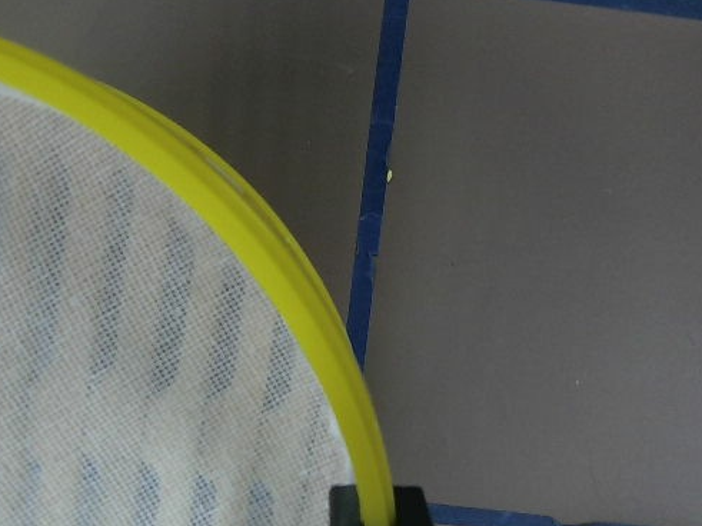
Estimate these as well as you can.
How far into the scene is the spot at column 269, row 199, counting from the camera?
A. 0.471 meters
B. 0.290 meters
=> B. 0.290 meters
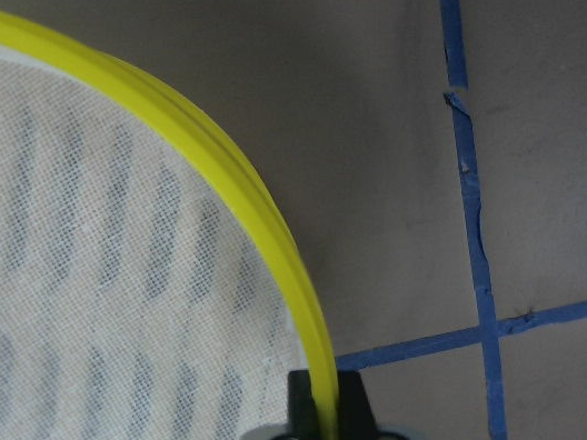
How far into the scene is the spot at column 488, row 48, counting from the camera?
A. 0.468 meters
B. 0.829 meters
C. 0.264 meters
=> C. 0.264 meters
